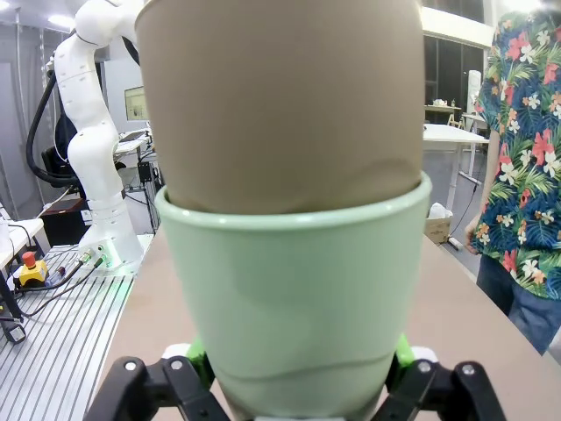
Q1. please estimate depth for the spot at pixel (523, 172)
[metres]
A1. 0.524 metres

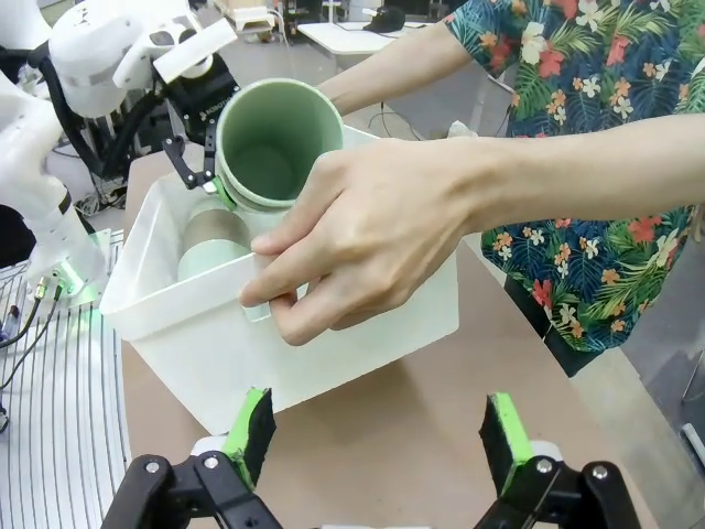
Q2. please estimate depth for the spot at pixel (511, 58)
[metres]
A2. 0.507 metres

